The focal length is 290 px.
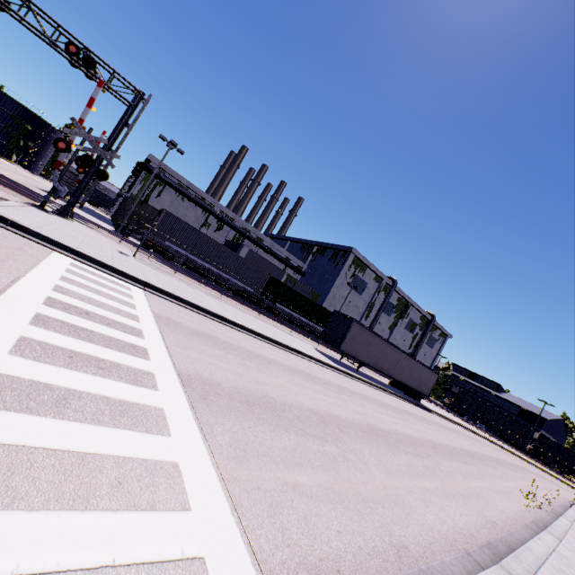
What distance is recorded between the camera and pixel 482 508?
25.0ft

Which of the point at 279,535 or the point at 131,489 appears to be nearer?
the point at 131,489

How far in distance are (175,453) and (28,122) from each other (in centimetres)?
9195

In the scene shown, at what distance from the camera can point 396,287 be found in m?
54.6

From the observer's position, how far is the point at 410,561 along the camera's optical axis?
3.74 metres

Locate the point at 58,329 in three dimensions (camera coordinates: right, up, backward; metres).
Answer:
(-3.67, -0.67, -4.62)

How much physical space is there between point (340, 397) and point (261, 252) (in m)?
40.3

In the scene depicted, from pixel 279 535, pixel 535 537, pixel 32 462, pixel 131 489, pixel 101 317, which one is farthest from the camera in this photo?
pixel 535 537

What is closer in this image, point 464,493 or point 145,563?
point 145,563

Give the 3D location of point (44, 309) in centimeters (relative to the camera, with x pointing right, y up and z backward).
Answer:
(-423, -38, -500)

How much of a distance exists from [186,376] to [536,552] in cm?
781

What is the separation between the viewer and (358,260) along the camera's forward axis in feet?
161

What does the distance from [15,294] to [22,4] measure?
18543mm

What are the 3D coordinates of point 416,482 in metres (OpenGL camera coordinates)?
(3.04, -4.60, -6.77)

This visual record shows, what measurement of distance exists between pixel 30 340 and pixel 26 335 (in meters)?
0.12

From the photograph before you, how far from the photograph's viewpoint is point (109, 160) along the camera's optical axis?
672 inches

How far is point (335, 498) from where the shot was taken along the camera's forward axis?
13.9 feet

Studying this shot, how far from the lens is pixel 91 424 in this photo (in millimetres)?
3055

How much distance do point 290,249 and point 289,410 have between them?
186 ft

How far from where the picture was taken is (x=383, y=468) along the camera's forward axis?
6.49m

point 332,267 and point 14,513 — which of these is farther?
point 332,267

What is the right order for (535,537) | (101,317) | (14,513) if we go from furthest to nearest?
(535,537) > (101,317) > (14,513)

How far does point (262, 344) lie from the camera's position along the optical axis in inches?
539
